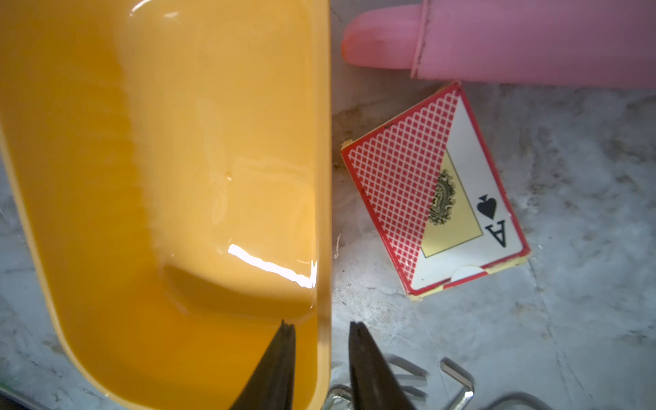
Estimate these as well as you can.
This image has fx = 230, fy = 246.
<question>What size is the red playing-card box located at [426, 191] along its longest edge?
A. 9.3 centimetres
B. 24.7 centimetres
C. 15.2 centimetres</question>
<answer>A.</answer>
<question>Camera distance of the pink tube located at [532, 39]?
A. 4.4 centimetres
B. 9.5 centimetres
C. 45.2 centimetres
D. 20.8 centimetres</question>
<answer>B.</answer>
